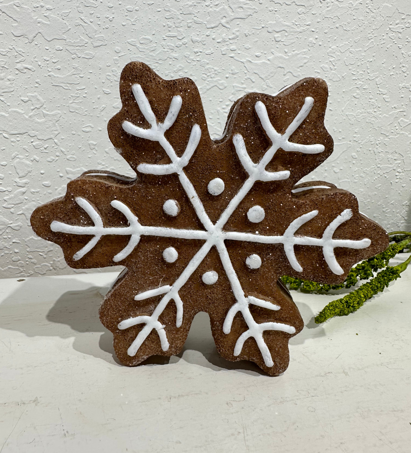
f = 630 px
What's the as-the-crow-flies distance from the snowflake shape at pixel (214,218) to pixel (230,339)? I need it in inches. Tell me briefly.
Roughly 2.5 inches.

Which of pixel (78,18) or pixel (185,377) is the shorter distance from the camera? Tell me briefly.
Looks like pixel (185,377).

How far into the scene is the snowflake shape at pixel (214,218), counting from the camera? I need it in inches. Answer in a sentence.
It's 12.6 inches away.

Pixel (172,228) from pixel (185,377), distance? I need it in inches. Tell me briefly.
Around 3.0 inches, point to point.

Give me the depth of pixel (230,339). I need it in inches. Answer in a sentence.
Pixel (230,339) sits about 12.9 inches away.

